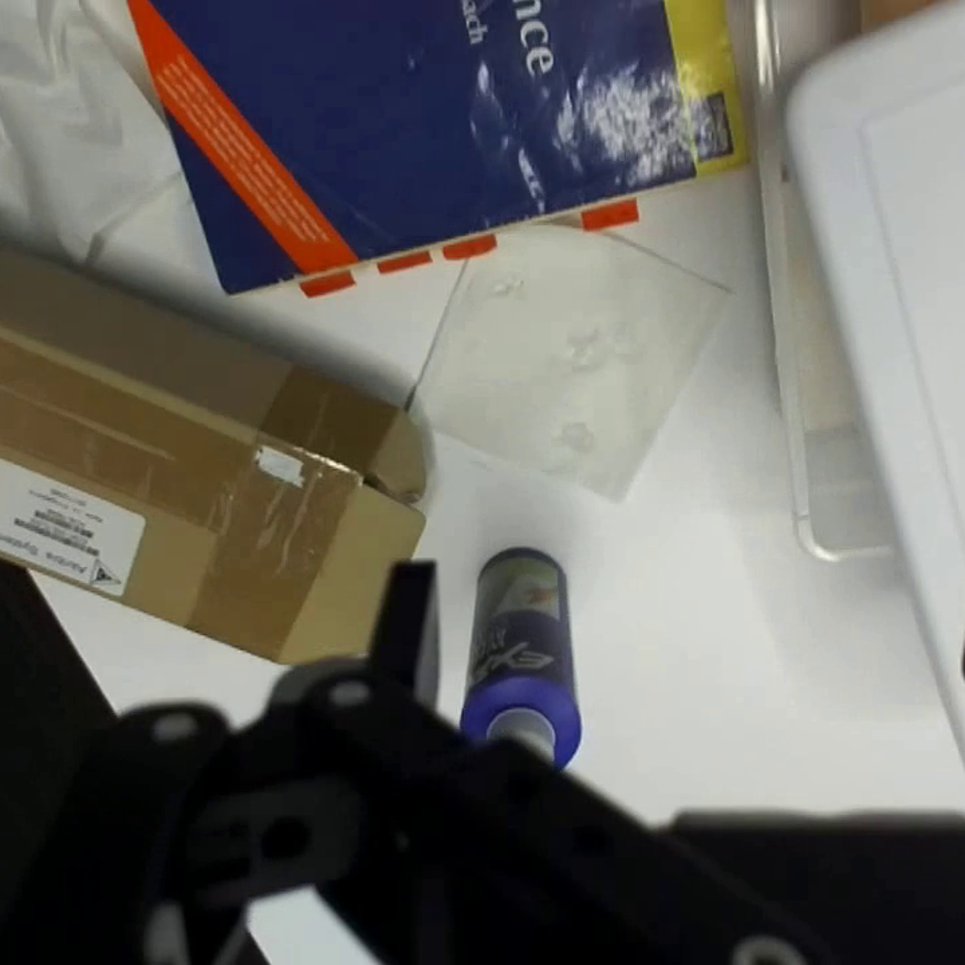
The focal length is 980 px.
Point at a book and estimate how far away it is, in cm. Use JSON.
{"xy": [455, 119], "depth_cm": 41.8}
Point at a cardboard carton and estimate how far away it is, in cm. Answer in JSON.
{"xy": [93, 442], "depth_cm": 45.3}
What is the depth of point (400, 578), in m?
0.147
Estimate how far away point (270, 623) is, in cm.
49.3
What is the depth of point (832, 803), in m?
0.602
